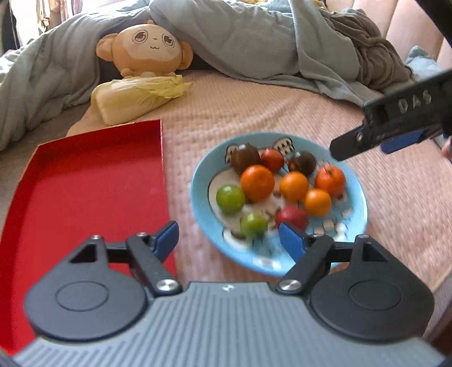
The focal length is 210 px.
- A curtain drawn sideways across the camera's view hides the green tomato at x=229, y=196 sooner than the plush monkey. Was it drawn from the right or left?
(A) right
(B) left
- (A)
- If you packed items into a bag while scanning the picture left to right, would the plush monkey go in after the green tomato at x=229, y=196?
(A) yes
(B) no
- (B)
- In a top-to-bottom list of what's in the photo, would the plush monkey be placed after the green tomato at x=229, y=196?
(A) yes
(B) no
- (B)
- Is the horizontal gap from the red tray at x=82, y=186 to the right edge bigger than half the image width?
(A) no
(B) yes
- (B)
